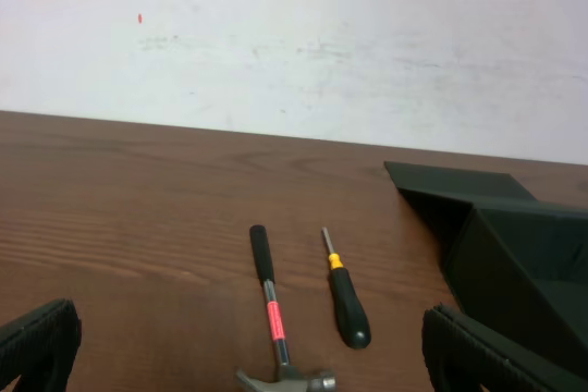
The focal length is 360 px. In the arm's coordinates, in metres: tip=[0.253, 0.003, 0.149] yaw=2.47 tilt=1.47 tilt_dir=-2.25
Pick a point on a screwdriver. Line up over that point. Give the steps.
Screwdriver: at (351, 316)
Going straight down, the gripper lands: below the image
Error right in the image ~ 0.091 m
Error up in the image ~ 0.126 m
Image right, in the arm's axes = (cos(yaw), sin(yaw)) = (cos(2.47), sin(2.47)) = (-0.783, 0.622)
Image up, in the arm's axes = (-sin(yaw), cos(yaw)) = (-0.622, -0.783)
Move = error right * image right + error up * image up = 0.091 * (-0.783, 0.622) + 0.126 * (-0.622, -0.783) = (-0.150, -0.042) m
Goal = tip + move = (0.253, 0.003) + (-0.150, -0.042) = (0.103, -0.039) m
Length of the move = sqrt((-0.150)**2 + (-0.042)**2) = 0.156 m
Lined up before moving (within 0.02 m)? 0.156 >= 0.02, so no
